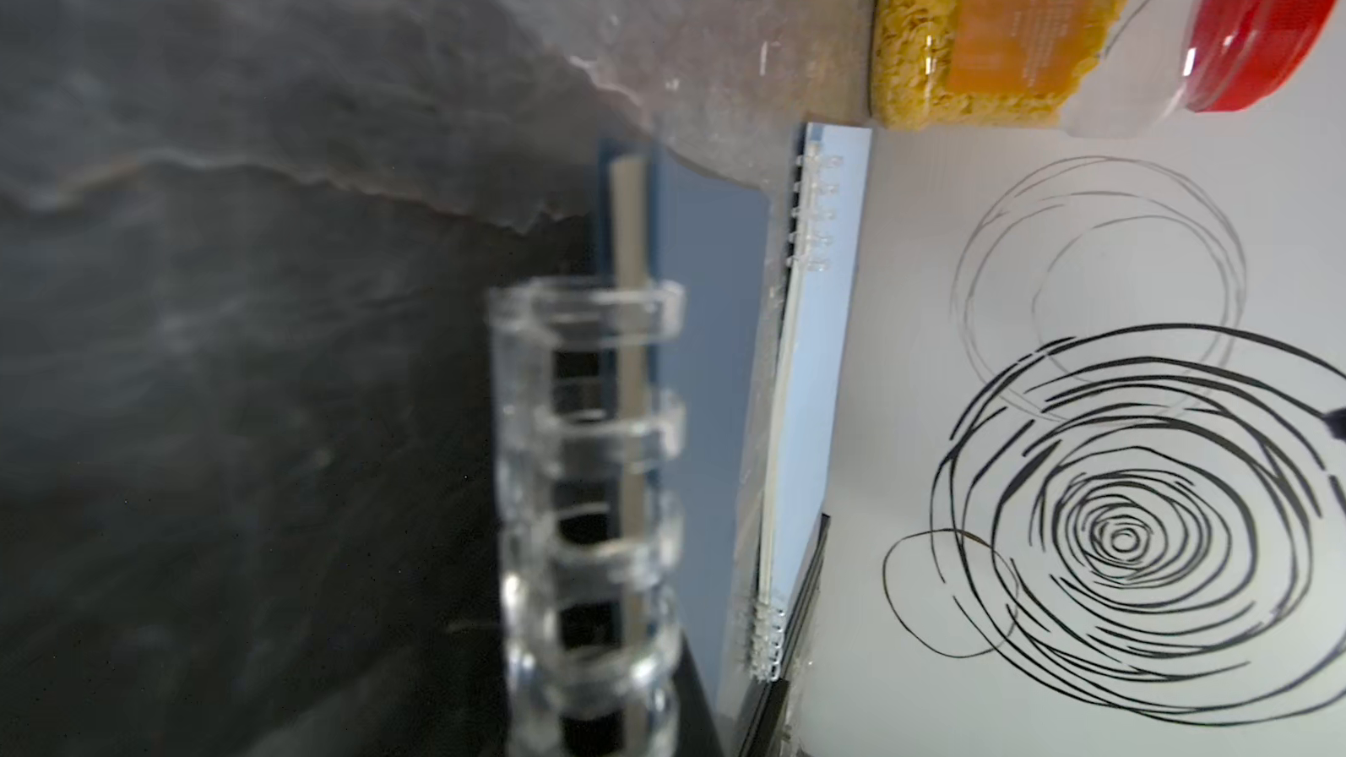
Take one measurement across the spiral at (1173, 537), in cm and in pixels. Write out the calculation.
Physical span: about 31.9 cm
Opposite edges: (1101, 704), (1262, 336)
Apparent span = sqrt((1262 - 1101)^2 + (704 - 336)^2) = 402 px
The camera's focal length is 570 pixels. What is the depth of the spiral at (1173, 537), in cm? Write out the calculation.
Distance = focal length * physical span / apparent span = 570 * 31.9 / 402 = 45.2 cm
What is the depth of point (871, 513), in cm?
55.7
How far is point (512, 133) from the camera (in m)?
0.074
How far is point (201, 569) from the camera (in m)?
0.047
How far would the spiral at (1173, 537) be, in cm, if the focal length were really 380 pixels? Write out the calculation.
Distance = focal length * physical span / apparent span = 380 * 31.9 / 402 = 30.2 cm
